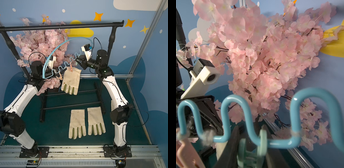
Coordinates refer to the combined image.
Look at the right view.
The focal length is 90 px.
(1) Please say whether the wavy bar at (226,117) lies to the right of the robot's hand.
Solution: No.
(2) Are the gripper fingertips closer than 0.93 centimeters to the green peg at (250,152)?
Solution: No.
